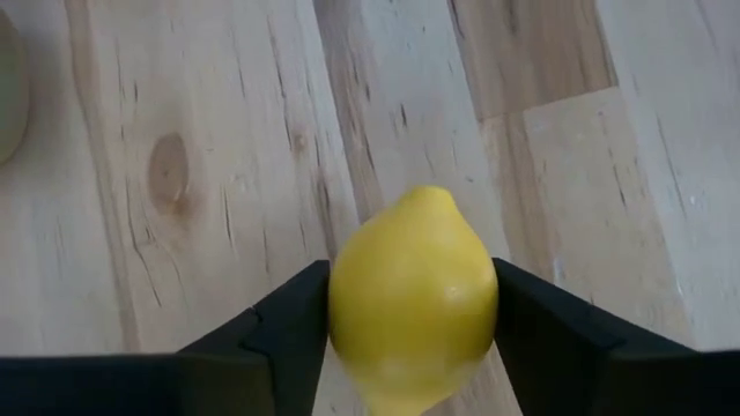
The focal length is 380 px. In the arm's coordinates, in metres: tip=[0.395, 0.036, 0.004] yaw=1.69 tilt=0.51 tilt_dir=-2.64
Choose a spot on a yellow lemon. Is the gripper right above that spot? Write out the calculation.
Yellow lemon: pixel (413, 294)
Spot straight below the gripper: (413, 271)
Error right in the picture ~ 0.003 m
Error up in the picture ~ -0.003 m
Picture right, in the arm's axes = (cos(yaw), sin(yaw)) = (cos(1.69), sin(1.69)) = (-0.119, 0.993)
Picture up, in the arm's axes = (-sin(yaw), cos(yaw)) = (-0.993, -0.119)
Move = error right * picture right + error up * picture up = 0.003 * (-0.119, 0.993) + (-0.003) * (-0.993, -0.119) = (0.003, 0.003) m
Target = tip + move = (0.395, 0.036) + (0.003, 0.003) = (0.398, 0.039) m
Distance to move = sqrt(0.003**2 + 0.003**2) = 0.004 m
Lined up (within 0.02 m)? 0.004 < 0.02, so yes
